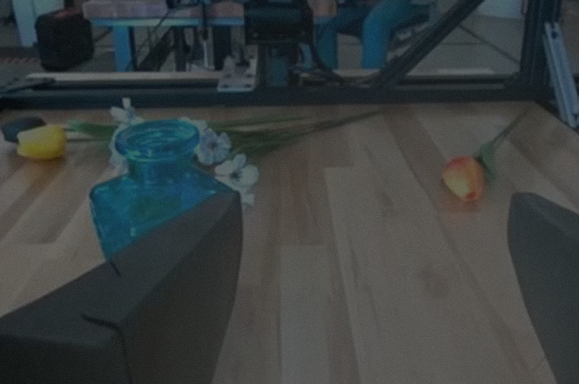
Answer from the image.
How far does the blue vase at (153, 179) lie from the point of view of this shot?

307 mm

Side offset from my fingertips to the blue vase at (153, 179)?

Left 109 mm

